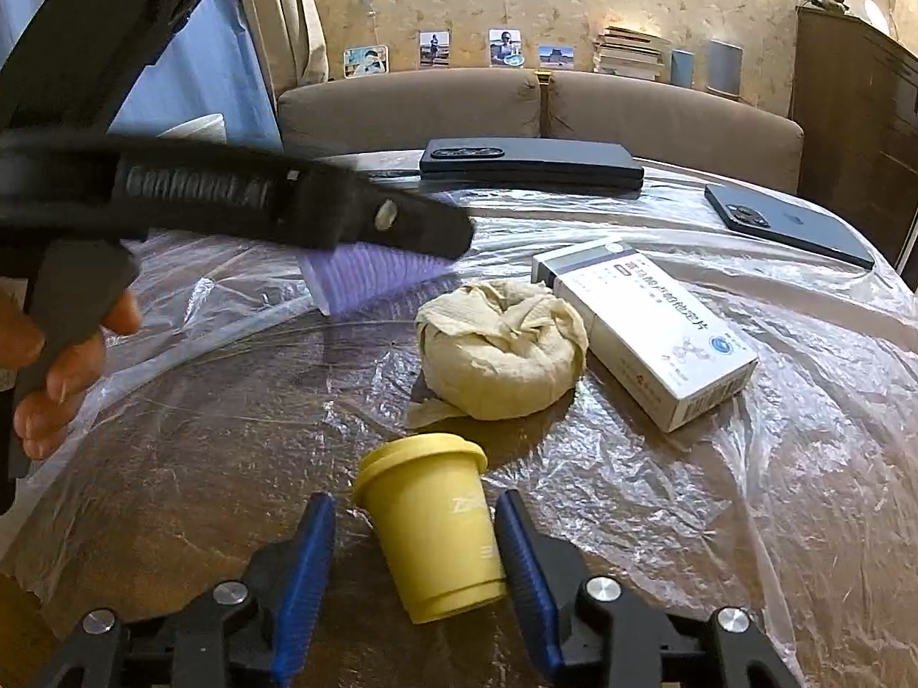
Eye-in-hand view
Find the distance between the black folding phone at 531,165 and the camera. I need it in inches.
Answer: 10.1
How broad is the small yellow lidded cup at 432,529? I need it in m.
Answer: 0.027
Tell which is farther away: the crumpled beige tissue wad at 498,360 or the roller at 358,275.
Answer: roller
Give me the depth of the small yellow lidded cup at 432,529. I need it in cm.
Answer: 9.8
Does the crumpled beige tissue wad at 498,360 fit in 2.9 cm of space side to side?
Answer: Nope.
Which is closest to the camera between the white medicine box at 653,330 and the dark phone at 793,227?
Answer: white medicine box
